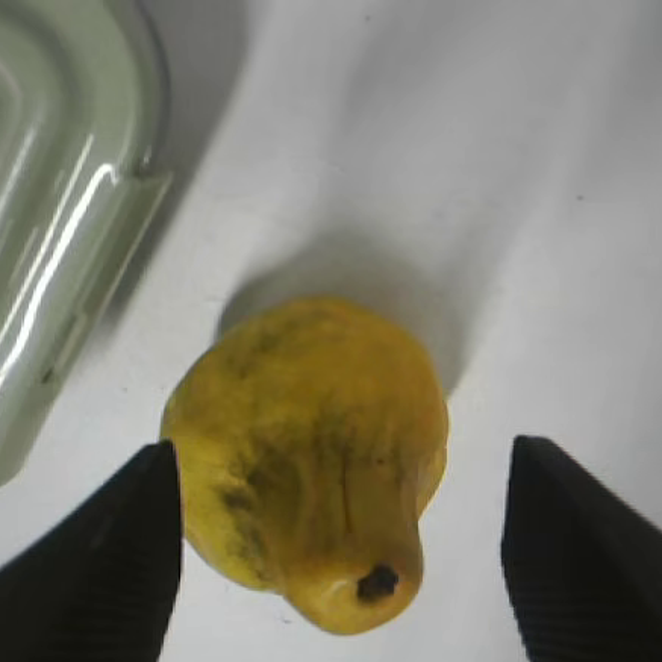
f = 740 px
What's the remaining forward stroke to the pear at pixel x=309, y=455? Reply in plain English.
The axial distance from the jaws to the pear at pixel x=309, y=455 is 0.025 meters.
Tell me the sideways distance I'd have to cover to line up with the pear at pixel x=309, y=455. Reply in plain English.
Centering the tool tip on the pear at pixel x=309, y=455 calls for a sideways translation of 0.006 meters to the left.
